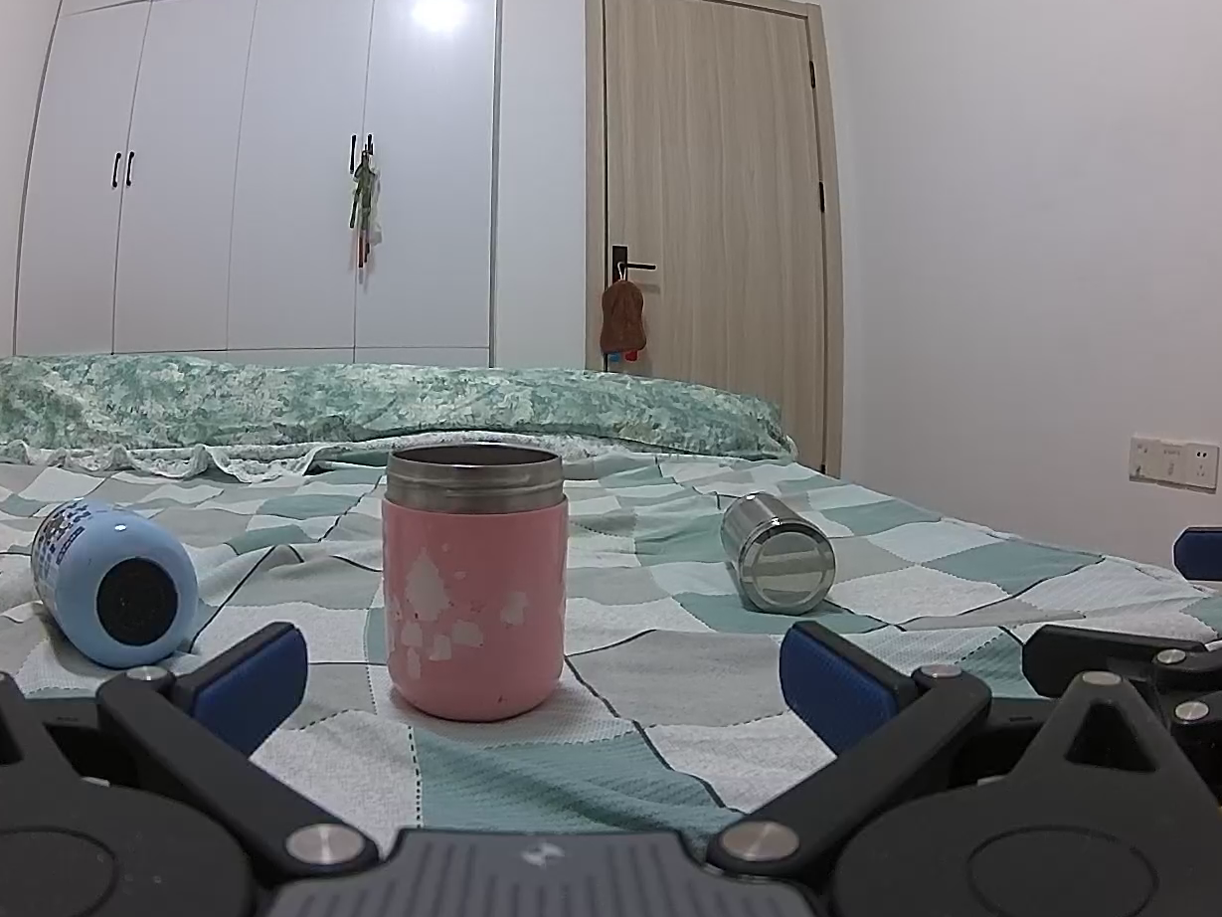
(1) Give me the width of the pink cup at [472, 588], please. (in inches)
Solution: I'd estimate 3.0 in.
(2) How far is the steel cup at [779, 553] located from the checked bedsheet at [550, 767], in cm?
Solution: Straight line: 25.5 cm.
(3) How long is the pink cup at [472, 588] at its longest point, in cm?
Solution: I make the pink cup at [472, 588] about 12.5 cm.
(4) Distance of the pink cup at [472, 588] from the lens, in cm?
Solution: 29.3 cm or so.
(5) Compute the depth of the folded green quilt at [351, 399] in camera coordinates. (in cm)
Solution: Roughly 118.2 cm from the viewpoint.
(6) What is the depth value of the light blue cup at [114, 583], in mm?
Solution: Around 320 mm.
